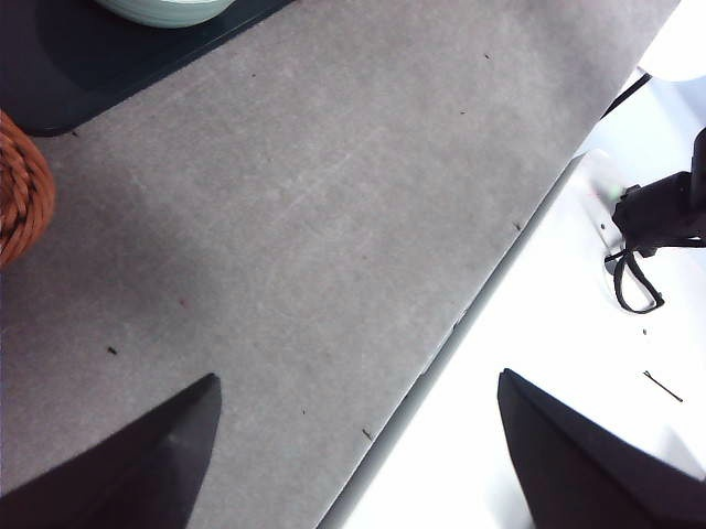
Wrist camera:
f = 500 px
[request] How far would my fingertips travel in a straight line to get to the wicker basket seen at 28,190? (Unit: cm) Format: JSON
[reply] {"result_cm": 17.4}
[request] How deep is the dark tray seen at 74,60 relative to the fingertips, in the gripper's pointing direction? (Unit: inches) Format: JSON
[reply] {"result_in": 8.0}
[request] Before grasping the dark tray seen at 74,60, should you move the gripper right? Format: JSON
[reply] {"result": false}
